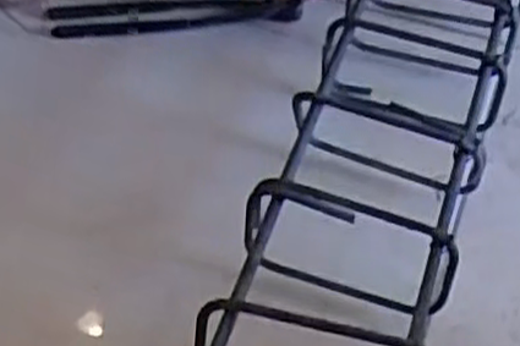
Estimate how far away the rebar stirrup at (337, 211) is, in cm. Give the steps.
Edges: (245, 213), (453, 281)
True size ≈ 14.4 cm
Size in the image = √((453 - 245)² + (281 - 213)²) = 219 px
Focal length ≈ 930 px
Depth = focal length · true size / size in the image = 930 · 14.4 / 219 = 61.2 cm
